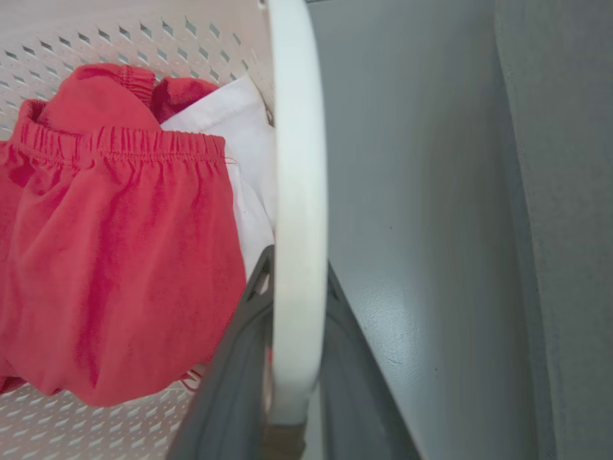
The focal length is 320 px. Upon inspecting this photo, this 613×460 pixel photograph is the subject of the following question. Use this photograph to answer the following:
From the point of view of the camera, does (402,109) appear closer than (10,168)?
No

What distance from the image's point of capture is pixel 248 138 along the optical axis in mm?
178

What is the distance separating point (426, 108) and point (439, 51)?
4.9 centimetres

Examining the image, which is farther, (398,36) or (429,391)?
(398,36)

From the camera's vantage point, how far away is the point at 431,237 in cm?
21.6

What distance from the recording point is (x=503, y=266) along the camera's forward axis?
20.8cm

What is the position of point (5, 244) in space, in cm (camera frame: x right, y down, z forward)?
(-18.8, 0.9, 17.8)

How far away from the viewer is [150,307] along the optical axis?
151mm

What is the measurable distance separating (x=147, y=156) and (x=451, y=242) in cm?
19.3

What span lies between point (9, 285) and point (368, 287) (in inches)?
8.57

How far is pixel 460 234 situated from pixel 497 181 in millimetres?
44

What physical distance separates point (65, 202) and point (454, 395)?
24.9 cm

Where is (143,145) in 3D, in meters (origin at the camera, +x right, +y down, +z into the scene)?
(-0.086, -0.045, 0.160)

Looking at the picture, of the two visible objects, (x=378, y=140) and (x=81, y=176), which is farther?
(x=378, y=140)

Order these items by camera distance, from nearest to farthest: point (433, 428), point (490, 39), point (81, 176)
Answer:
point (81, 176), point (433, 428), point (490, 39)

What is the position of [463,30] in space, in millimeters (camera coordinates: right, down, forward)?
(120, -151, 242)

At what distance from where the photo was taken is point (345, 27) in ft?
0.83

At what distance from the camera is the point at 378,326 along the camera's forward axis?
0.684 feet

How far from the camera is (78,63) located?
0.18 m

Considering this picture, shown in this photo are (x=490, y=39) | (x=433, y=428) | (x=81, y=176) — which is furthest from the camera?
(x=490, y=39)

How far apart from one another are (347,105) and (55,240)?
21.0cm

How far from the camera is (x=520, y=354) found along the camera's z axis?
0.647 ft

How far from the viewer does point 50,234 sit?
153 millimetres
